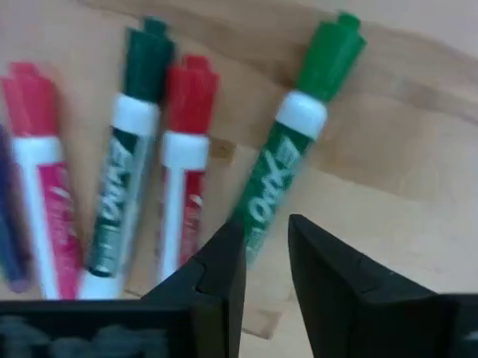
<question>If the red-capped marker at x=182, y=164 is dragged toward the pink-capped marker at x=31, y=169, which side of the red-capped marker at x=182, y=164 leads, left or right?</question>
<answer>left</answer>
<question>If someone named the wrong side of the pink-capped marker at x=31, y=169 for the red-capped marker at x=182, y=164 from the camera's view, which side would the error say: right or left?</question>
<answer>left</answer>
<question>To set a sponge in the same half of the image as the dark green-capped marker at x=128, y=159, should the robot put it in the left or right half?</question>
<answer>left</answer>
<question>To come at the dark green-capped marker at x=128, y=159 from its side facing away from the gripper, should you approach it from its left or right, in the camera's view?</question>
<answer>left</answer>
